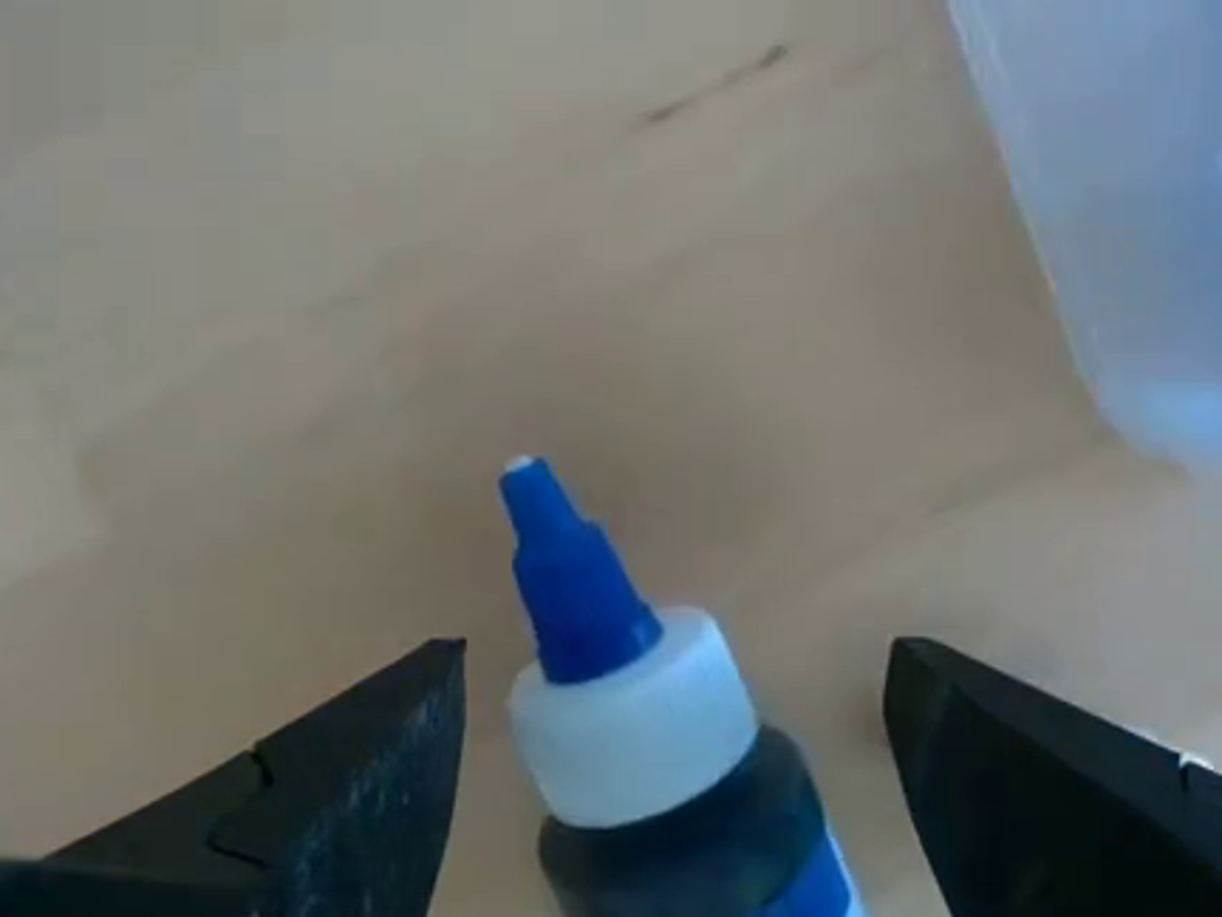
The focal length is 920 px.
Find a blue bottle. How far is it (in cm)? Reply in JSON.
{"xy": [691, 861], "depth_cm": 10.0}
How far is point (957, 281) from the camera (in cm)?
12.9
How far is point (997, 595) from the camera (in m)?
0.135
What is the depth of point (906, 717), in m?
0.096
